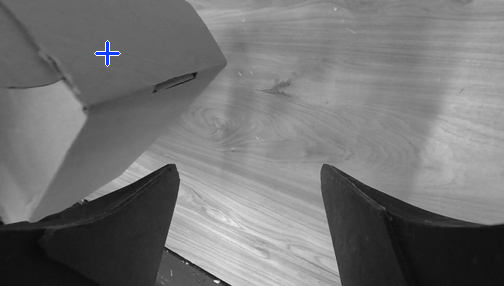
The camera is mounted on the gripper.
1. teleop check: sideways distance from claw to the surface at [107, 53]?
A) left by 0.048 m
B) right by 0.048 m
A
